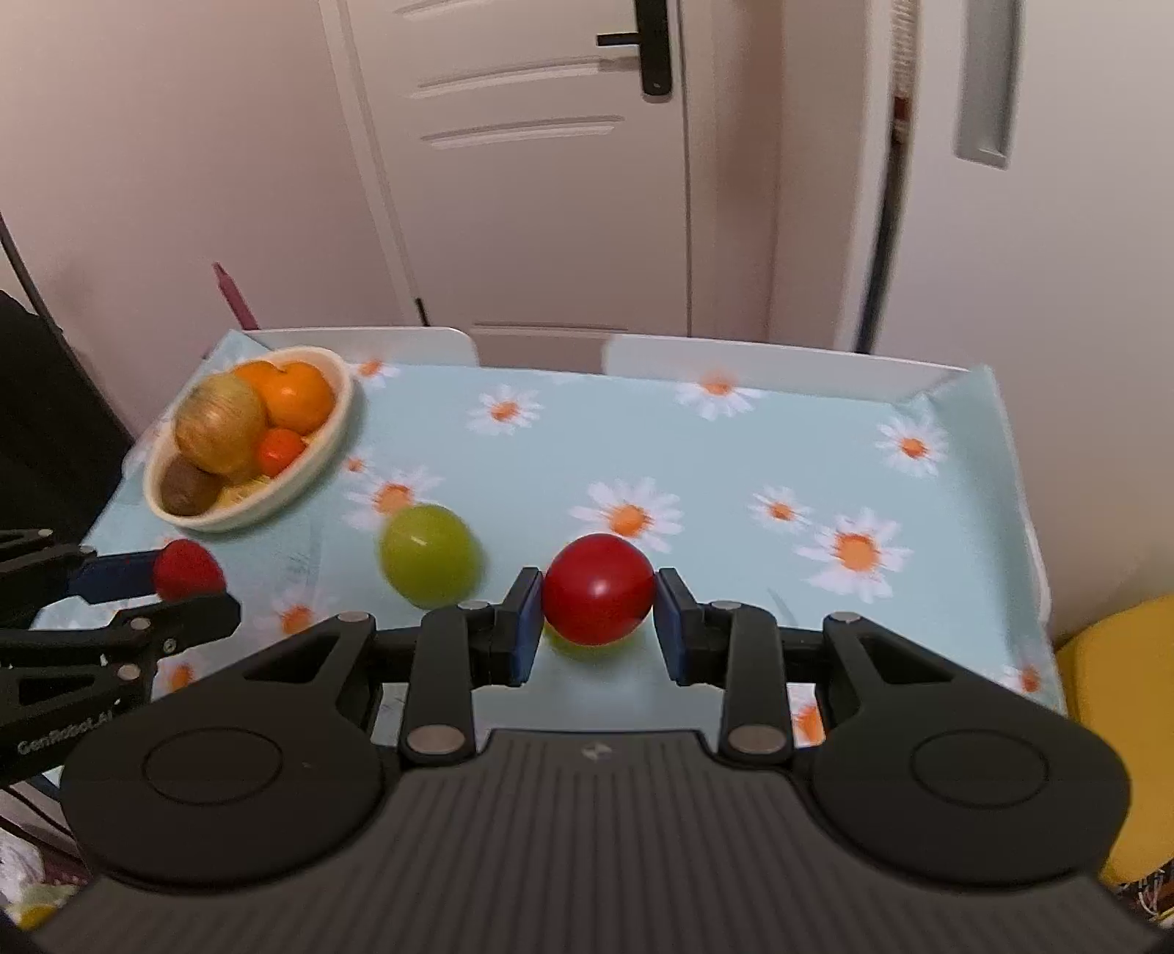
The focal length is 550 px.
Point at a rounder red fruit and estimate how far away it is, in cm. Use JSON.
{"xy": [601, 584], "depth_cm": 13.1}
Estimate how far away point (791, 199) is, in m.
0.747
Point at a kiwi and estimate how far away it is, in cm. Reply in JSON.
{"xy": [189, 488], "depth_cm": 31.8}
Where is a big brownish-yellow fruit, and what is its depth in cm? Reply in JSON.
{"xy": [221, 422], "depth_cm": 30.7}
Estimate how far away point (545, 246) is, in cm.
127.3
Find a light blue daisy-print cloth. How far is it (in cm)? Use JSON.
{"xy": [805, 508], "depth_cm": 30.9}
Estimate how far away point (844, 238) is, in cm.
37.7
